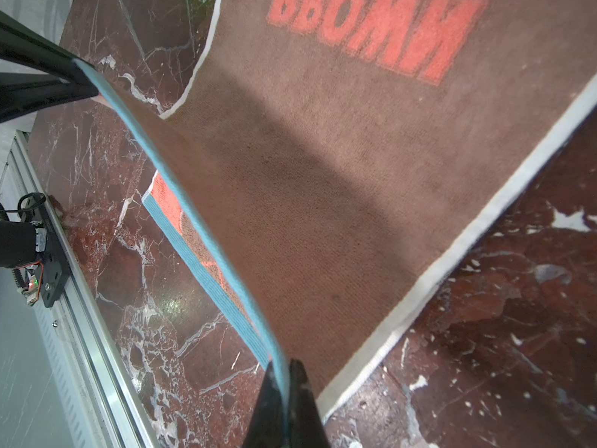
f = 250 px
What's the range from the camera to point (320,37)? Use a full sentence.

The distance from the camera to point (320,37) comes out to 0.181 metres.

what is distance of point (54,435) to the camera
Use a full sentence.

The distance from the camera to point (54,435) is 0.312 metres.

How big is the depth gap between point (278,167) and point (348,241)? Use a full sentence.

In this image, point (278,167) is behind point (348,241) by roughly 0.029 metres.

